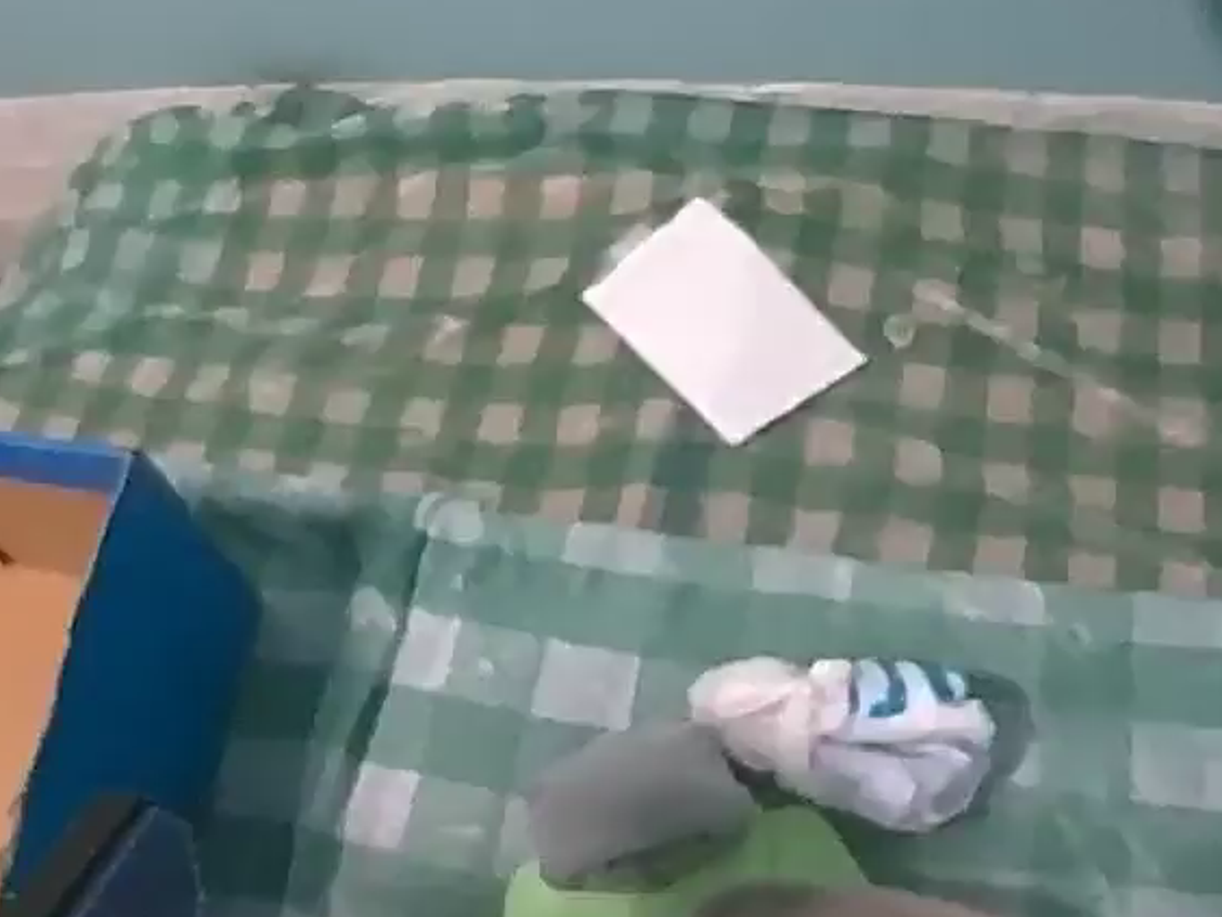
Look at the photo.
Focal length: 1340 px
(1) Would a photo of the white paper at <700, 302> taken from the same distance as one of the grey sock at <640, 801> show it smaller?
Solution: No.
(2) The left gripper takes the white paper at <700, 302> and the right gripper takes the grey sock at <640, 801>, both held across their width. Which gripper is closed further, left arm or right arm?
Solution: Right arm.
